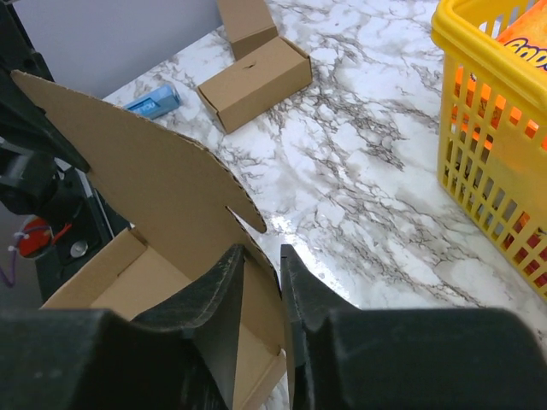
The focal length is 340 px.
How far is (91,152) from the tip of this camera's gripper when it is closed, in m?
0.166

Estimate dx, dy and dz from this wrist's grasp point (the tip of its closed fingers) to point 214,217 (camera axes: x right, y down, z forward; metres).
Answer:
(-0.024, -0.014, 0.017)

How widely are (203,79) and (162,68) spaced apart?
123 millimetres

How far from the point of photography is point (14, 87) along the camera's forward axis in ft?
0.763

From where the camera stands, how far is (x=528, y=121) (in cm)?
24.1

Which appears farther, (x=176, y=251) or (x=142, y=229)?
(x=142, y=229)

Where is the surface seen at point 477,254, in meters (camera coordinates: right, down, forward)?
(0.239, 0.056, 0.395)

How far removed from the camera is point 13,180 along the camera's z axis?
44.8 cm

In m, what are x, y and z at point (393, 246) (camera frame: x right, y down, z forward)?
(0.149, 0.050, 0.423)

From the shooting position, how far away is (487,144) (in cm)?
30.5

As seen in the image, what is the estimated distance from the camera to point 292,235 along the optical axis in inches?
18.20

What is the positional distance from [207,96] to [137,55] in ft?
0.962

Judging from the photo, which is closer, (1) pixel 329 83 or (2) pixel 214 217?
(2) pixel 214 217

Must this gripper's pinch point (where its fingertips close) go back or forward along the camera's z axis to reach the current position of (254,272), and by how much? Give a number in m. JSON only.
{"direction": "forward", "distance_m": 0.024}

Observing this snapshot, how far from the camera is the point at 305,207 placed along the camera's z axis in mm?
478

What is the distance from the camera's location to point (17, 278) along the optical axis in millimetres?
533

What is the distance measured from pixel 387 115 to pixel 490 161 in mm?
241

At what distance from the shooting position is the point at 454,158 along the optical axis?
1.201 feet

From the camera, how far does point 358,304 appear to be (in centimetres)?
39.8

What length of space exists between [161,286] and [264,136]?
324 mm

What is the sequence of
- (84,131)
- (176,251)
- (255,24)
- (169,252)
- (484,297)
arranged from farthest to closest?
(255,24) > (484,297) > (169,252) > (176,251) > (84,131)

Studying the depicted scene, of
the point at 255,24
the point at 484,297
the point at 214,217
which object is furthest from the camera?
the point at 255,24

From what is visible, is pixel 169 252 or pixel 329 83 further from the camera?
pixel 329 83

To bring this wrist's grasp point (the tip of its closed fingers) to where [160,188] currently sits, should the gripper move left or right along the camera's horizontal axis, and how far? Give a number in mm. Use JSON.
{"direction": "left", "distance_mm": 61}

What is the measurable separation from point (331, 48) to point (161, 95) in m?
0.332

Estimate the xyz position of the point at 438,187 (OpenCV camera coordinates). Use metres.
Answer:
(0.218, -0.026, 0.447)

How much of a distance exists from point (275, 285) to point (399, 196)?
337 mm
